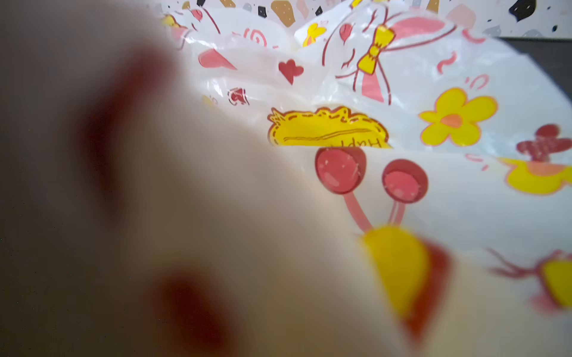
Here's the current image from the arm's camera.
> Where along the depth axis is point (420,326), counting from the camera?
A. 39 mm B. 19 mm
A. 39 mm
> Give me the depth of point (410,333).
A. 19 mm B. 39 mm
B. 39 mm
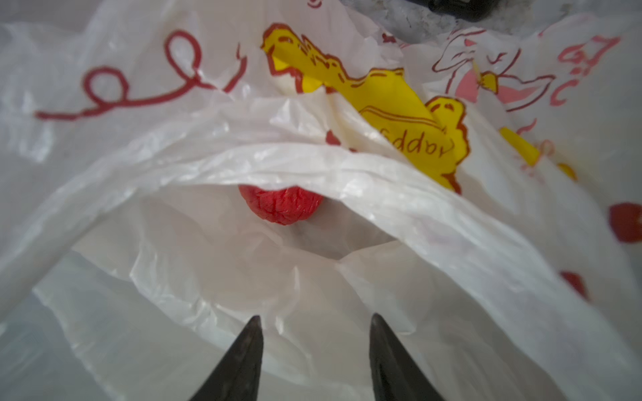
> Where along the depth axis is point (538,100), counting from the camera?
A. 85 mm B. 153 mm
B. 153 mm
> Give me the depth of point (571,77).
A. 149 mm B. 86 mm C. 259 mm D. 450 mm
A. 149 mm
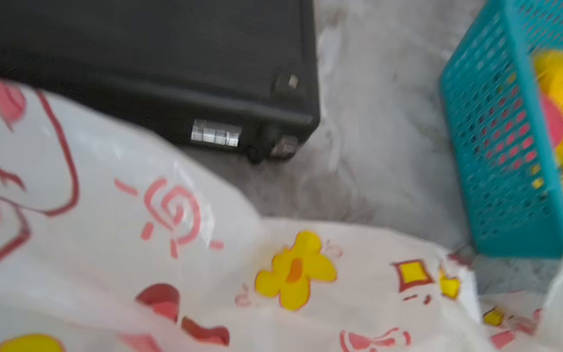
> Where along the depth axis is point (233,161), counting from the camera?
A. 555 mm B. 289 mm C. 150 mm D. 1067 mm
B. 289 mm
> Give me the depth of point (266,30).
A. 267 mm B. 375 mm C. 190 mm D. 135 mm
A. 267 mm
